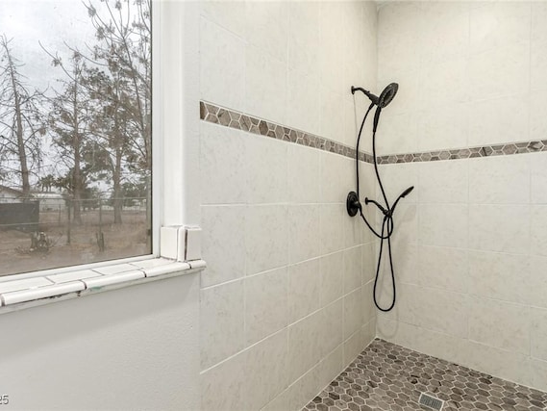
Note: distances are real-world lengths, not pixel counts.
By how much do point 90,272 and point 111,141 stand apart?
373mm

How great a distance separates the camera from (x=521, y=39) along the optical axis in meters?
1.65

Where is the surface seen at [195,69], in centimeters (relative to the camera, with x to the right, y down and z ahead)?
(-25, -43, 95)

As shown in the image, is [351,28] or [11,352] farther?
[351,28]

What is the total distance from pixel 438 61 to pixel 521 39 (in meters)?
0.38

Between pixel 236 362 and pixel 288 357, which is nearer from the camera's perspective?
pixel 236 362

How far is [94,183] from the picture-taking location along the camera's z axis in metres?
0.83

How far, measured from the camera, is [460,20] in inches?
71.7

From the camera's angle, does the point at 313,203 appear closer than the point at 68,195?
No

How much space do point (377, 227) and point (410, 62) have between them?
1.09m

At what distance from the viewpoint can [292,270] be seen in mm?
1372

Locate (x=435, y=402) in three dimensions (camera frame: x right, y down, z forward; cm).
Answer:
(77, 94, 148)

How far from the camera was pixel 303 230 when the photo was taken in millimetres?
1433

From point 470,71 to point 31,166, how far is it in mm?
2128

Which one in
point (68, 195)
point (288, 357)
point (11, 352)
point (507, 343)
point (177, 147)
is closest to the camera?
point (11, 352)

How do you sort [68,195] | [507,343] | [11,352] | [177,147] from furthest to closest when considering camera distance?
1. [507,343]
2. [177,147]
3. [68,195]
4. [11,352]

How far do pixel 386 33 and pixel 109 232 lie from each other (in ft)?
6.99

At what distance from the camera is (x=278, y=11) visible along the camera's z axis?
50.1 inches

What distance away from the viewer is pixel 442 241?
74.2 inches

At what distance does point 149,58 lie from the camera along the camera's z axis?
0.94 m

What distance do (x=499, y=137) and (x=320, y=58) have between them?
3.50 feet

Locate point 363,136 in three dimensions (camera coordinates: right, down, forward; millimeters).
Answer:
(570, -438, 1955)

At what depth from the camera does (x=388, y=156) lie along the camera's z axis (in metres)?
2.06
